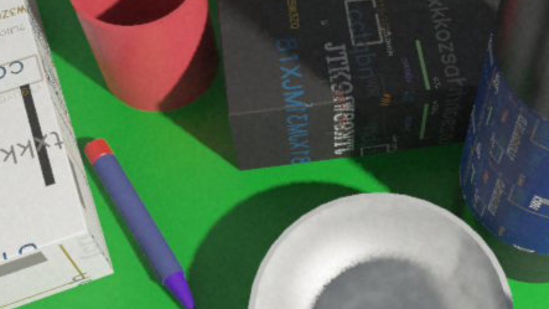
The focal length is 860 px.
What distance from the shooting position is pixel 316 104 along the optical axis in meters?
0.45

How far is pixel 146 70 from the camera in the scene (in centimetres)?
49.3

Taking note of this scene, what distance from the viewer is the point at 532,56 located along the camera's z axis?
12.29 inches

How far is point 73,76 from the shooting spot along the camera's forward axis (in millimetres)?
548

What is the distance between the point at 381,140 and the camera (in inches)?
19.37

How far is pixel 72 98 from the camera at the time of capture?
0.54 meters

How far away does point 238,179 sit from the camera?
50.4 centimetres

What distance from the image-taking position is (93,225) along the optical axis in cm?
46.4
